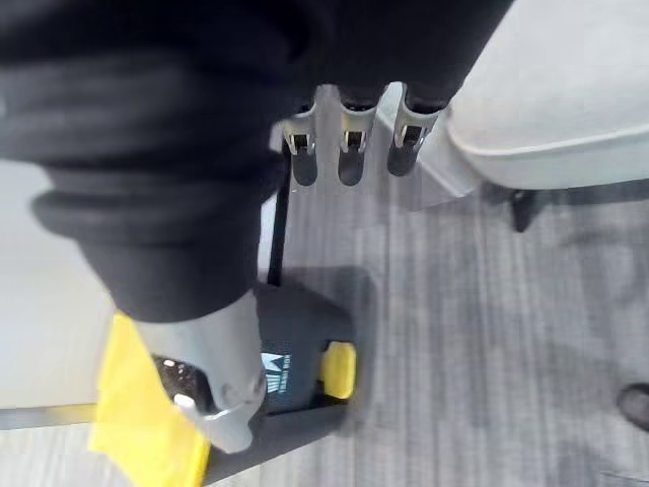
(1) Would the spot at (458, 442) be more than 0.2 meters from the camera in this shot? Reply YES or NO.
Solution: YES
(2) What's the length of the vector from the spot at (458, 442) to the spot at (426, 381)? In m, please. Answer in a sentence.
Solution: The Euclidean distance from the spot at (458, 442) to the spot at (426, 381) measures 0.115 meters.
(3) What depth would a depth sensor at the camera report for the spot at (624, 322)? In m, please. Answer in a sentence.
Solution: The spot at (624, 322) has a depth from the camera of 0.472 meters.
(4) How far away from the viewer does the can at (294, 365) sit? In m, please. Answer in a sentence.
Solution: The distance between the camera and the can at (294, 365) comes out to 0.564 meters.
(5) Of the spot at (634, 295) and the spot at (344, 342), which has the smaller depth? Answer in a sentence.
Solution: In the depth comparison of the spot at (634, 295) and the spot at (344, 342), the closer one is the spot at (634, 295).
